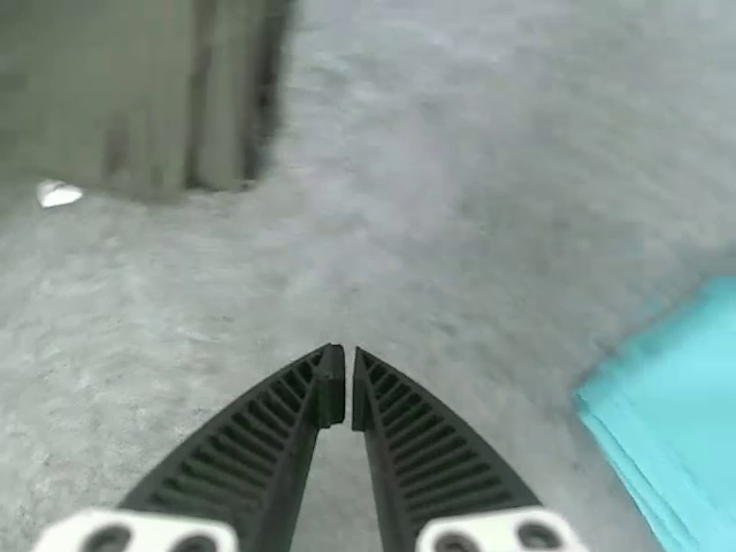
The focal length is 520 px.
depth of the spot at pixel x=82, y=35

Roughly 0.226 meters.

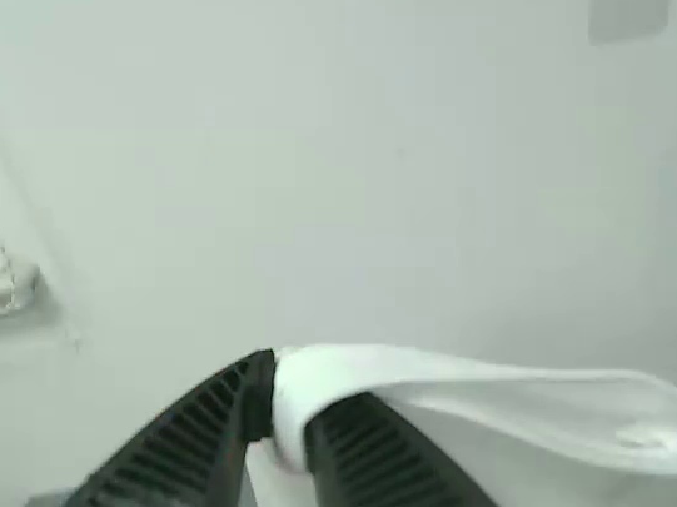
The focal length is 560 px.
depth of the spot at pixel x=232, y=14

Roughly 0.429 meters.

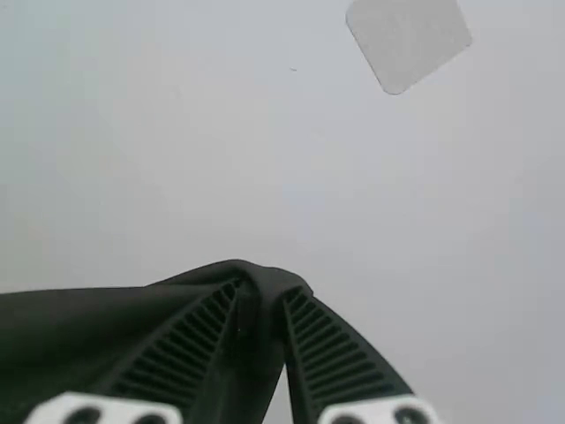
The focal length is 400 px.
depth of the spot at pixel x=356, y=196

Roughly 0.304 meters.

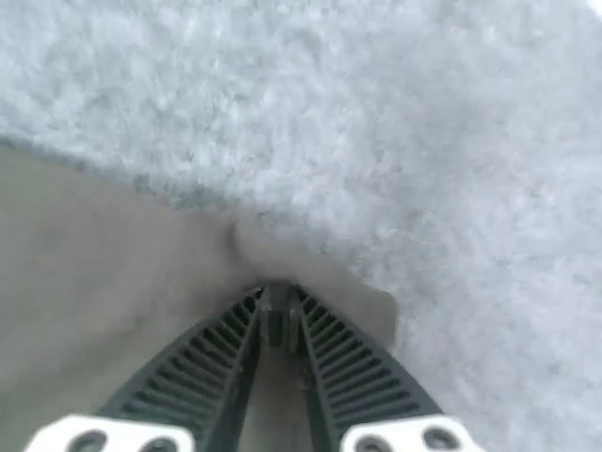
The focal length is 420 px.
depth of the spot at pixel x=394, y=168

Roughly 0.153 meters.

